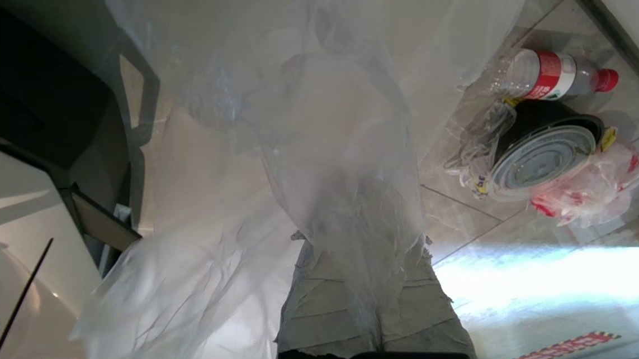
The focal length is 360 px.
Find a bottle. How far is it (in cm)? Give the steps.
Position in the image: (547, 76)
Edges: (558, 99), (562, 54)
Size in the image = sqrt((562 - 558)**2 + (99 - 54)**2) = 45 px
Real size ~ 6.2 cm
Distance = focal length * real size / size in the image = 360 * 6.2 / 45 = 49.6 cm
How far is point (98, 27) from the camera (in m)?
0.41
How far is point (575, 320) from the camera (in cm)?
170.3
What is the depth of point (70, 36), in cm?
41.0
